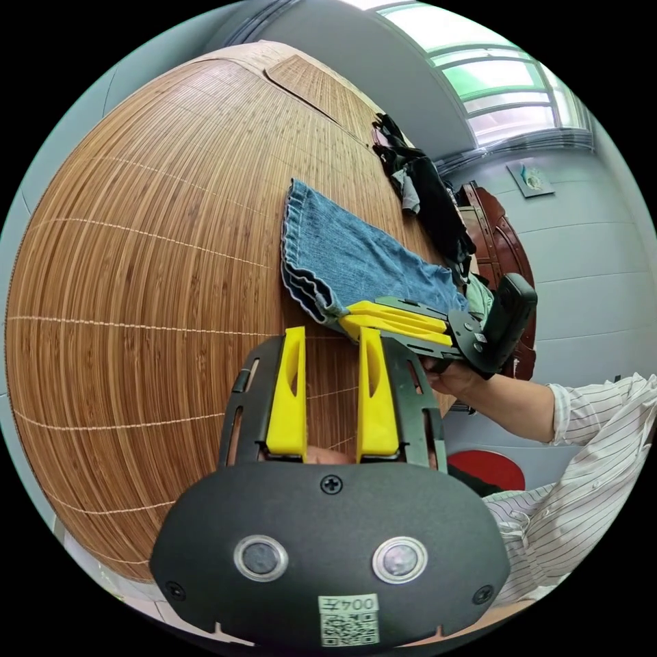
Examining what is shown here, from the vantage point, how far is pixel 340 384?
0.960ft

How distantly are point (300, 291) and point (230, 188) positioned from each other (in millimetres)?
164

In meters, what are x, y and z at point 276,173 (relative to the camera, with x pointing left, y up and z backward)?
(0.085, 0.254, -0.233)

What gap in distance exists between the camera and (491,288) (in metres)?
1.723

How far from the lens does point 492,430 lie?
2.005 metres

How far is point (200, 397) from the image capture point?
152 millimetres

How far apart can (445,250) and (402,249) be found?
566mm

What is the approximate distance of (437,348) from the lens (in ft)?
0.556

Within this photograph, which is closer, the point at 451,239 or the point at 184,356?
the point at 184,356

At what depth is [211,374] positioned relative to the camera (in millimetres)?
164

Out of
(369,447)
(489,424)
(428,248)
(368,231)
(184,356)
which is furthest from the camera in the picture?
(489,424)

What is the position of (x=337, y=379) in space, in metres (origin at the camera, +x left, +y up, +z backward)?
(-0.010, -0.067, -0.287)

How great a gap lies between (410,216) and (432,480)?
0.791 metres

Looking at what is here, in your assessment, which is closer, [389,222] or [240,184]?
[240,184]

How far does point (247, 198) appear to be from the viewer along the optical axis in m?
0.199

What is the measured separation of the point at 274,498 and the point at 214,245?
22.0cm

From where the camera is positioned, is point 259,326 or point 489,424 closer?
point 259,326

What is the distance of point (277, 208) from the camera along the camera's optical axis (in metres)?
0.236

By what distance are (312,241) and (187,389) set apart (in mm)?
245

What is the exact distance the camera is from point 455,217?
0.590 m

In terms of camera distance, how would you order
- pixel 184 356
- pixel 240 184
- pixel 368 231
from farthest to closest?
pixel 368 231, pixel 240 184, pixel 184 356

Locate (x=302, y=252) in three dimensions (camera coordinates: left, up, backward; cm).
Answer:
(3.9, 11.6, -25.3)

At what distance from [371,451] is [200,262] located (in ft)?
0.688
